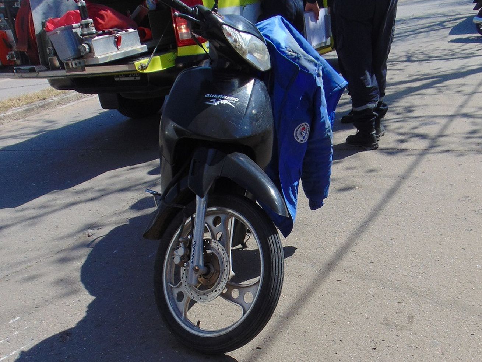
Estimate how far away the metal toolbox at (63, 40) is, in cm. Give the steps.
Opposite edges: (62, 26), (71, 60)
Physical size ≈ 28.5 cm
Size in the image = sqrt((71 - 62)^2 + (60 - 26)^2) = 35 px
Focal length ≈ 510 px
Distance from the camera = focal length * physical size / size in the image = 510 * 28.5 / 35 = 415.3 cm
